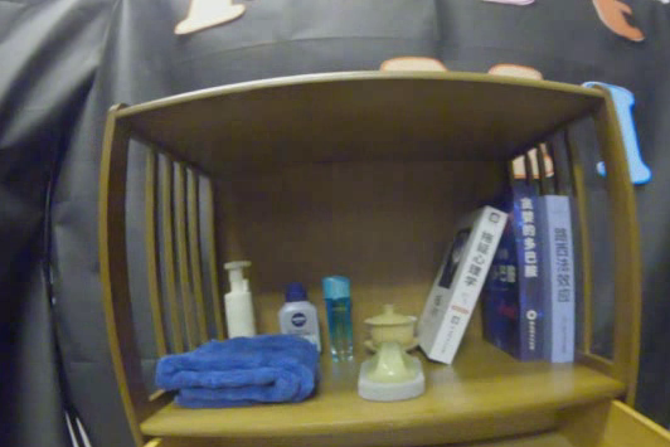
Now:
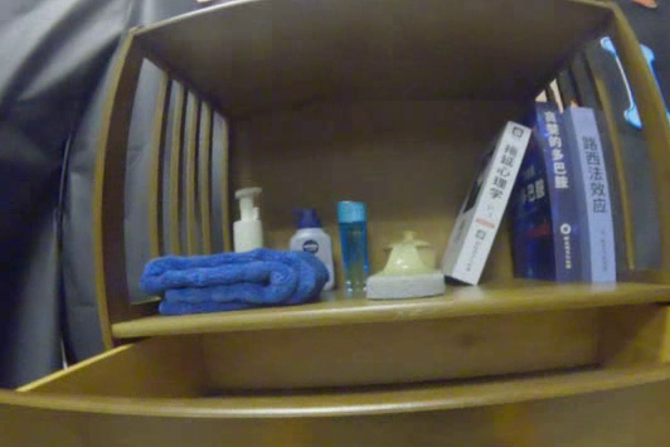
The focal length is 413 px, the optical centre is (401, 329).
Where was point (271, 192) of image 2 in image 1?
[258, 261]
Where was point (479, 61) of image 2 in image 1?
[461, 134]
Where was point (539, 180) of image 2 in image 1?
[511, 266]
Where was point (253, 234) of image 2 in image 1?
[245, 308]
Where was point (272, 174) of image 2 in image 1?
[256, 233]
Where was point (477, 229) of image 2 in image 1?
[453, 315]
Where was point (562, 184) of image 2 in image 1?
[531, 273]
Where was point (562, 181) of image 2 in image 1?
[531, 270]
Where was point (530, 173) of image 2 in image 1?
[504, 256]
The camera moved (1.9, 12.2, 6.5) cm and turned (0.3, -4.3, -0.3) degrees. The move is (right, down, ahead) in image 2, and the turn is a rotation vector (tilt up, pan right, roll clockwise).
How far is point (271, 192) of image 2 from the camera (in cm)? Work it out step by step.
Match in image 1: (258, 261)
Lens distortion: too large to triangulate
Depth ≈ 65.0 cm
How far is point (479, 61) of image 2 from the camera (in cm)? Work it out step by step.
Match in image 1: (461, 134)
Lens distortion: too large to triangulate
Depth ≈ 47.6 cm
